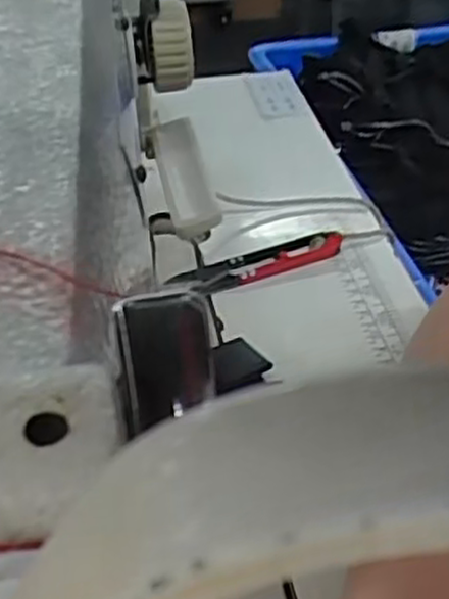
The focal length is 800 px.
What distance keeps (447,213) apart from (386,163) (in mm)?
97

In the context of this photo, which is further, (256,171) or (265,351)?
(256,171)

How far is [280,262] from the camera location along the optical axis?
0.461 metres

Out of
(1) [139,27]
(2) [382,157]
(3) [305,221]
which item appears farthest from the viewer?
(2) [382,157]

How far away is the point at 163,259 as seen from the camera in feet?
1.602

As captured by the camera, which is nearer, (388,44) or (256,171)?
(256,171)

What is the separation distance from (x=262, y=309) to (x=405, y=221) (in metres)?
0.420

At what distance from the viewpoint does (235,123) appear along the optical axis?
2.078 feet

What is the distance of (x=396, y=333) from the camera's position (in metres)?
0.416

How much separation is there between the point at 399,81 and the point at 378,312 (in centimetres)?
43.3

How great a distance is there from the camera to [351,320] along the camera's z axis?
16.65 inches

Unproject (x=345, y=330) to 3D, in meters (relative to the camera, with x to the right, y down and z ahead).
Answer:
(0.063, 0.016, 0.418)

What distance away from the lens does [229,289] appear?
0.445 m

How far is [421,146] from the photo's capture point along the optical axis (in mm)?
784

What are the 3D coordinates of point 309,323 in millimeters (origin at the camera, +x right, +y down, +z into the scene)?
(45, 13, 420)

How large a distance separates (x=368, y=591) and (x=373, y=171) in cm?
57.9

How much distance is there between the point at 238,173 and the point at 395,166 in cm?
21.7

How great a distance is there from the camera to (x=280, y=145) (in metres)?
0.634

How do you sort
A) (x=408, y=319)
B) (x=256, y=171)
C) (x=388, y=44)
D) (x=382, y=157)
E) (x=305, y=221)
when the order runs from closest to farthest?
1. (x=408, y=319)
2. (x=305, y=221)
3. (x=256, y=171)
4. (x=382, y=157)
5. (x=388, y=44)

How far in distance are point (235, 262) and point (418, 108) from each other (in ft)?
1.303

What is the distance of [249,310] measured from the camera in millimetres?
431

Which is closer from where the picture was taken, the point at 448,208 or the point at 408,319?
the point at 408,319

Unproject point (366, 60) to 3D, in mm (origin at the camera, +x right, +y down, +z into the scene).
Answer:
(145, -241, 832)
